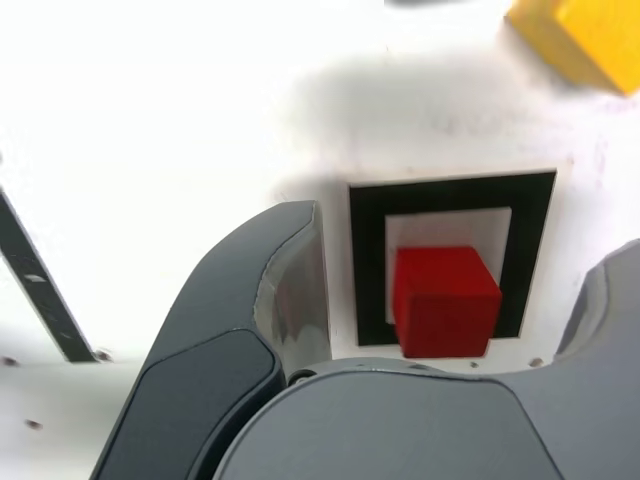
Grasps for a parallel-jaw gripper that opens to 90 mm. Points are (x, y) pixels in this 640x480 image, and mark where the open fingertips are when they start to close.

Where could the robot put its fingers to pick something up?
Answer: [[367, 281], [507, 264]]

